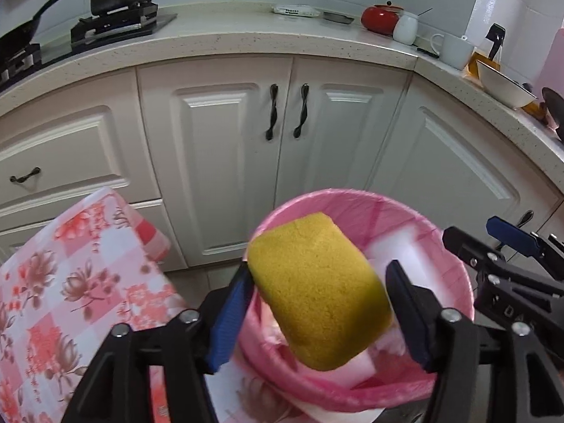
The photo shows the pink flowered cloth at (114, 271), relative to the yellow sponge at (325, 295), on the left.
Pushing the pink flowered cloth at (114, 271) to the yellow sponge at (325, 295) moves it, in depth from the camera, closer
